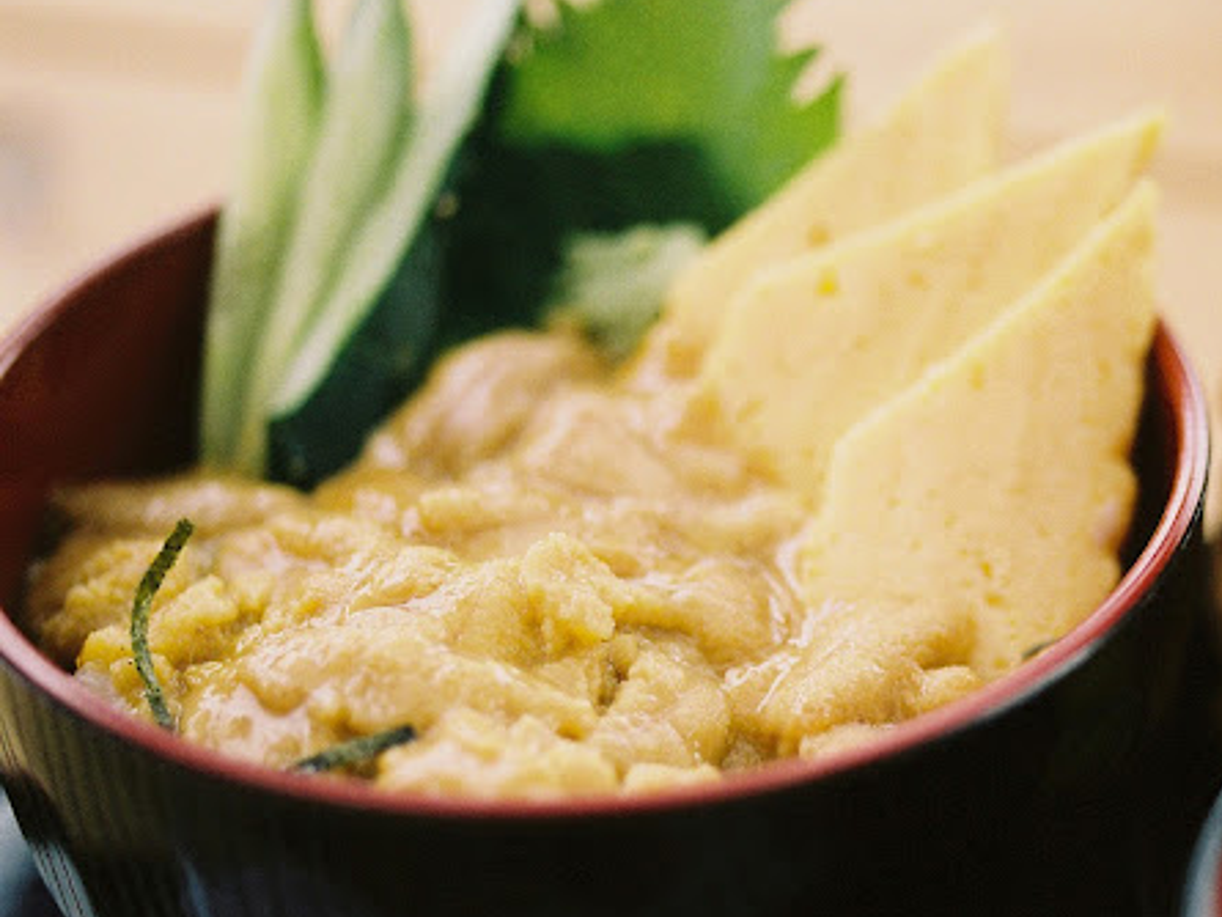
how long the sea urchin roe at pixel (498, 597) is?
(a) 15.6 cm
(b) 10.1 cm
b
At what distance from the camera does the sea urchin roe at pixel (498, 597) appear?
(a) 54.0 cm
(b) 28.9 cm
b
